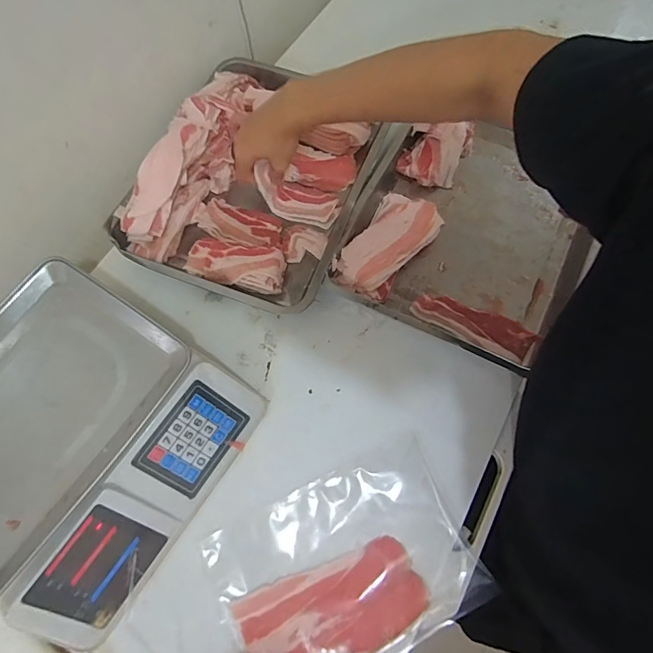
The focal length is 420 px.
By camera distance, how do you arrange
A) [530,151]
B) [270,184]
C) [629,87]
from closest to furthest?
[629,87], [530,151], [270,184]

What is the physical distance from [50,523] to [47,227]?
43.6 centimetres

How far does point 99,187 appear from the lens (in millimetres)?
713

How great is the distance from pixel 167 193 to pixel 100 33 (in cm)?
28.6

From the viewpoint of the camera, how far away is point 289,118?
527 mm

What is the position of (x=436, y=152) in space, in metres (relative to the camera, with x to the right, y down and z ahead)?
(0.178, -0.281, 0.680)

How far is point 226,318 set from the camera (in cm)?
62.9

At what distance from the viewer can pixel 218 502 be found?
0.525 m

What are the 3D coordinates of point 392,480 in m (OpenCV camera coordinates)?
(0.083, 0.194, 0.536)

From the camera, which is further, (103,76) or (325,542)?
(103,76)

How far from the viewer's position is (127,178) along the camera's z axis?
746 mm

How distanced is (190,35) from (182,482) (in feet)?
2.363

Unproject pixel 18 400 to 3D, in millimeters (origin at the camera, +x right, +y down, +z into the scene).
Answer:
(-361, 87, 496)

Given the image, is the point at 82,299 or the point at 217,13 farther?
the point at 217,13

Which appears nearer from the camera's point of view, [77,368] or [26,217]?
[77,368]

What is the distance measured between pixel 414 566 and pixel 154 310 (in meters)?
0.493

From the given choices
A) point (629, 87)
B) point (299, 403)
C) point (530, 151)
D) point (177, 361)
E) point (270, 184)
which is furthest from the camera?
point (270, 184)

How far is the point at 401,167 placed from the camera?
70.2 centimetres

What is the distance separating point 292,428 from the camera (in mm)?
562

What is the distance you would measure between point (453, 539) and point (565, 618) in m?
0.132

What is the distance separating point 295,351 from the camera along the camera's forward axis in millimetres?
608

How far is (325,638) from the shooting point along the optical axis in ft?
1.548

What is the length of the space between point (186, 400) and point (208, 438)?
57mm
